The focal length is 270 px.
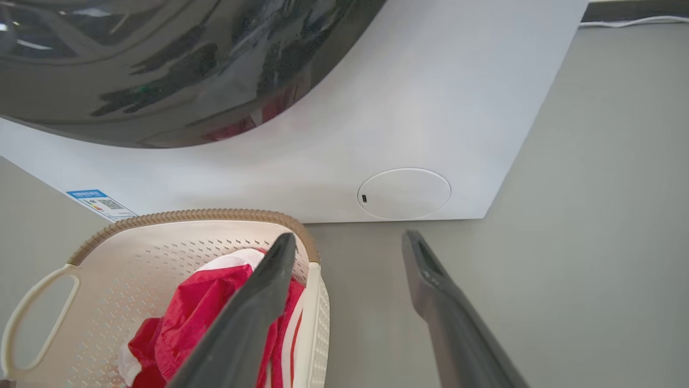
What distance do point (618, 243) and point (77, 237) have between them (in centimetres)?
83.5

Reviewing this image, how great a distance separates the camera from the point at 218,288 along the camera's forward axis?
0.290 meters

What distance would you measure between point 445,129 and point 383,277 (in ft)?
0.694

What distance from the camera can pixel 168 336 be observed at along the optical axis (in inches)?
10.32

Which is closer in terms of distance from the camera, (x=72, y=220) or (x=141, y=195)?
(x=141, y=195)

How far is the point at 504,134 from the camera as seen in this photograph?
22.4cm

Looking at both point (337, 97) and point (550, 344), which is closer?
point (337, 97)

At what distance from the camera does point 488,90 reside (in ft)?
0.618

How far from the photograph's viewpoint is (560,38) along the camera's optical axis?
0.153 meters

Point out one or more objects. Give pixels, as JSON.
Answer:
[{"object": "dark round door", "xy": [162, 65]}]

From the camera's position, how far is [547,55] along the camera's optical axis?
0.163m

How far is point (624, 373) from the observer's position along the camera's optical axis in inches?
10.18

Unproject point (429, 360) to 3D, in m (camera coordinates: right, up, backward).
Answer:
(0.095, -0.187, -0.297)

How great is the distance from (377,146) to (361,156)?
0.021 metres

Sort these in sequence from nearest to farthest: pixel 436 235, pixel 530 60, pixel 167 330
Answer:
pixel 530 60 < pixel 167 330 < pixel 436 235

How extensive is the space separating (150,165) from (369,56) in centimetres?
25.9

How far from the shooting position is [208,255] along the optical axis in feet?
1.059

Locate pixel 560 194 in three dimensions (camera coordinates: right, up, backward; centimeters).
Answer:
(30.8, -0.1, -37.6)
